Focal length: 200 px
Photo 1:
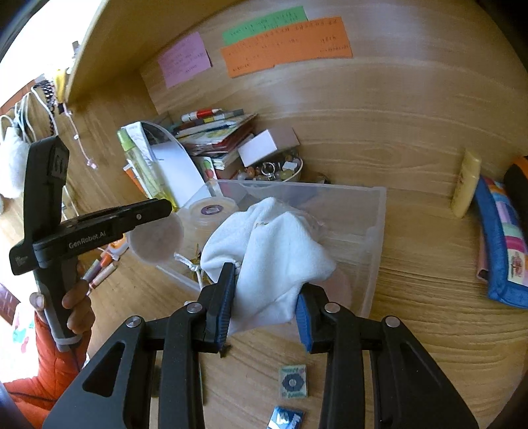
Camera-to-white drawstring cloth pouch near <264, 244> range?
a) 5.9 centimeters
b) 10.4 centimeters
b

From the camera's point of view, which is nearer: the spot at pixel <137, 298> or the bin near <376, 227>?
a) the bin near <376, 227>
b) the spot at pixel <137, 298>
a

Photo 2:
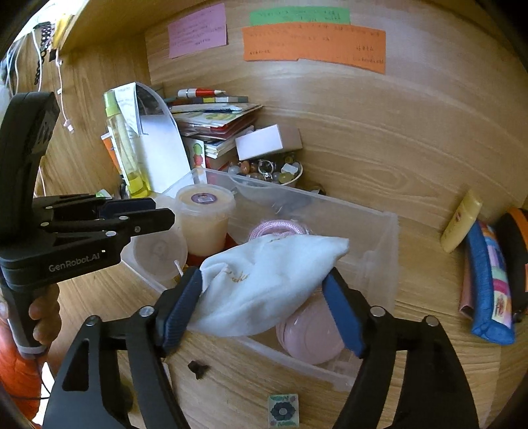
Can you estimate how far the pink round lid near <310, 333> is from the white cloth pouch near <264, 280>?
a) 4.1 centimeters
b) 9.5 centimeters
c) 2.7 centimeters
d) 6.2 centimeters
d

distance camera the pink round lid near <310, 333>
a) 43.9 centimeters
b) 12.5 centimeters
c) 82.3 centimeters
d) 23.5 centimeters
b

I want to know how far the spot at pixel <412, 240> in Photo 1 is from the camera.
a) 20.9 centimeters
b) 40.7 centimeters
a

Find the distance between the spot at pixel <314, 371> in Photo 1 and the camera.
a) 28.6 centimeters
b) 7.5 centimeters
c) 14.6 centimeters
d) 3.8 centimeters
c

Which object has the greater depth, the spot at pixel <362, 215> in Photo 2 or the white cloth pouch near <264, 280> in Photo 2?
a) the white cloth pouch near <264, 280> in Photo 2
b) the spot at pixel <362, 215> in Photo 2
b

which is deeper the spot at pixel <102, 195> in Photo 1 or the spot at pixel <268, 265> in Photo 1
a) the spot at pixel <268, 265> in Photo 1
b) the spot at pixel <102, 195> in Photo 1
b

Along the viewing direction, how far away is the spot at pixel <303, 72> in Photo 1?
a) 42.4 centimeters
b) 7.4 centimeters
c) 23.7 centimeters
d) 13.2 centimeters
c

